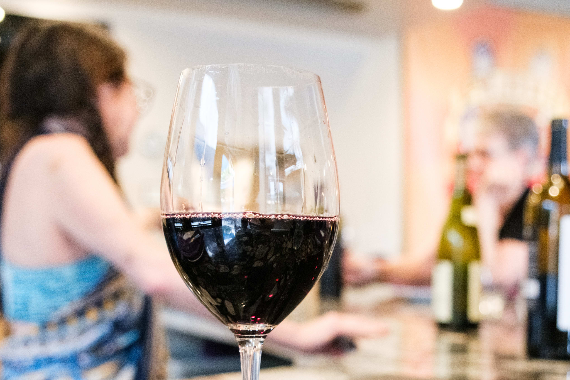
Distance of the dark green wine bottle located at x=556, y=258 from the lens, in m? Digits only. 1.48
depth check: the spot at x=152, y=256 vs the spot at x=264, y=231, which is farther spot at x=152, y=256
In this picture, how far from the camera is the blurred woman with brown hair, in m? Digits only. 1.82
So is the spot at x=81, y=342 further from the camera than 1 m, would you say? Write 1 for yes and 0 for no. 1
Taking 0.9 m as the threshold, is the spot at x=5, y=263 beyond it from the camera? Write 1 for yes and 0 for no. 1
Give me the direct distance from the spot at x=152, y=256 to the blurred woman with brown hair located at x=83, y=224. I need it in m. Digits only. 0.14
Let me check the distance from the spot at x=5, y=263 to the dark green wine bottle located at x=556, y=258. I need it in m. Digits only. 0.92
